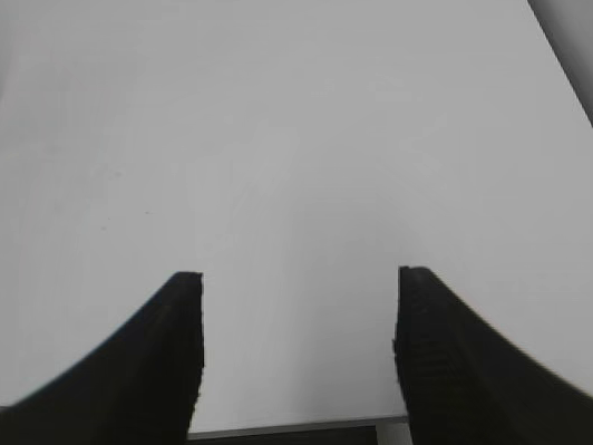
Find the real distance, not the image one, between the spot at pixel column 162, row 334 and the spot at pixel column 259, row 186. 33.8 centimeters.
Need to know the nearer one: the spot at pixel column 162, row 334 or the spot at pixel column 521, row 137. The spot at pixel column 162, row 334.
In terms of distance to the camera, which is greater: the spot at pixel column 409, row 18 or the spot at pixel column 434, row 369? The spot at pixel column 409, row 18.
